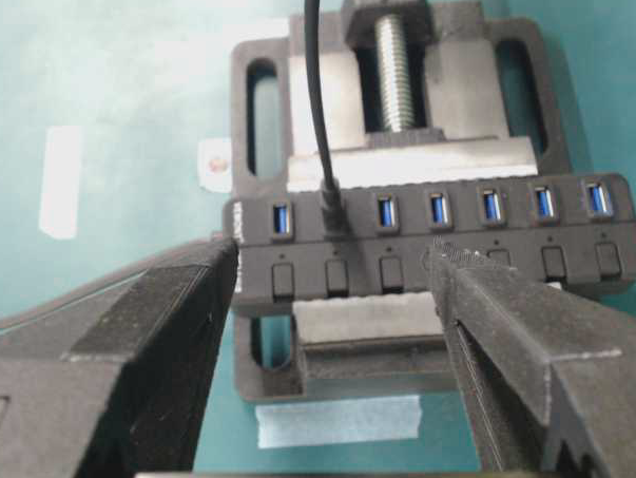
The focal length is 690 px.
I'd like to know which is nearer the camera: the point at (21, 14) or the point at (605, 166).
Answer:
The point at (605, 166).
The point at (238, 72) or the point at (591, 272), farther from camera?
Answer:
The point at (238, 72).
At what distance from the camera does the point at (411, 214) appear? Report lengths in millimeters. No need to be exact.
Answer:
Approx. 269 millimetres.
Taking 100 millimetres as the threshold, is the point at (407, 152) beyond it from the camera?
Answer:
Yes.
